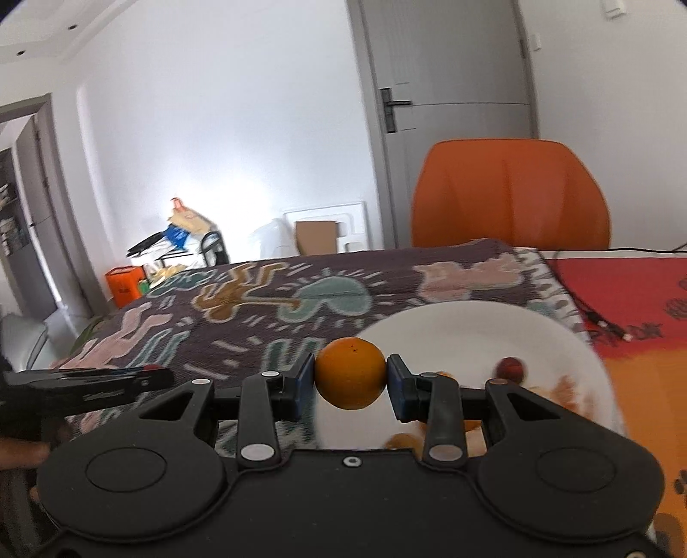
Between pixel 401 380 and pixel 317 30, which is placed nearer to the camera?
pixel 401 380

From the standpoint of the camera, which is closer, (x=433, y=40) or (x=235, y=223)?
(x=433, y=40)

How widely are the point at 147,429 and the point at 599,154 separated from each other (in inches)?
50.04

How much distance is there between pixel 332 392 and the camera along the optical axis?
4.69 inches

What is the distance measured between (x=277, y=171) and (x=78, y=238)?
1861mm

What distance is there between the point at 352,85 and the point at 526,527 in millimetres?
1685

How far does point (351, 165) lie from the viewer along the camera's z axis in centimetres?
157.0

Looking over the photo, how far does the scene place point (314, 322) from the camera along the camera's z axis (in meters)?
0.35

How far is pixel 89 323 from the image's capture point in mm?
2088

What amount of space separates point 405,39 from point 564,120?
83.9cm

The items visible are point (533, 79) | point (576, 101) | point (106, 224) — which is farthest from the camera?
point (106, 224)

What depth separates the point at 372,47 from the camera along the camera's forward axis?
4.127 ft

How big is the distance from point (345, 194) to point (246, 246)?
2.317 feet

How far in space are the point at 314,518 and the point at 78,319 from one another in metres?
3.30

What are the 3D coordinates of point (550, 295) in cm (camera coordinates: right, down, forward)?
(21.7, 1.3, 30.5)

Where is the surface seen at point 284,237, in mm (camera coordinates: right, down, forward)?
(-362, -245, 1669)

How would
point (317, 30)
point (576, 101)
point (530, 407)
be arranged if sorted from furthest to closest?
point (317, 30)
point (576, 101)
point (530, 407)

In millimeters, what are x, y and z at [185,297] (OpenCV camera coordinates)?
(-266, 22, 463)

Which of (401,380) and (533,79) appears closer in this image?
(401,380)

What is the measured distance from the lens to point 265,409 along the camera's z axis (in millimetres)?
75

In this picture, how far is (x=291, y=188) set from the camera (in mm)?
1685

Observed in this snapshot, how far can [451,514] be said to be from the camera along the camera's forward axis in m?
0.04

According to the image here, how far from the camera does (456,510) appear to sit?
0.04m
